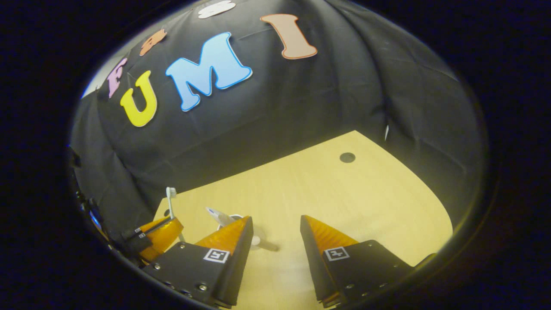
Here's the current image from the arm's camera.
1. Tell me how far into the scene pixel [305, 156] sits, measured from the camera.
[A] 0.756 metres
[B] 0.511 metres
B
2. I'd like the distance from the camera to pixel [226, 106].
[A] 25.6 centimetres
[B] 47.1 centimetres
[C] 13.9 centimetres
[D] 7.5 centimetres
B
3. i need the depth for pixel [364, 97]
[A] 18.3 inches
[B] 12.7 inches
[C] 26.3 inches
A
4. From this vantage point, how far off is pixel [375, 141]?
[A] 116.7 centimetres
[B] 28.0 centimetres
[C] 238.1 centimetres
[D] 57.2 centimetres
D
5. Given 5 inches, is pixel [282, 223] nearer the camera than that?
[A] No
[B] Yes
A
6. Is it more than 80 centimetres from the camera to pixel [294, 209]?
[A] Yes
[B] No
B
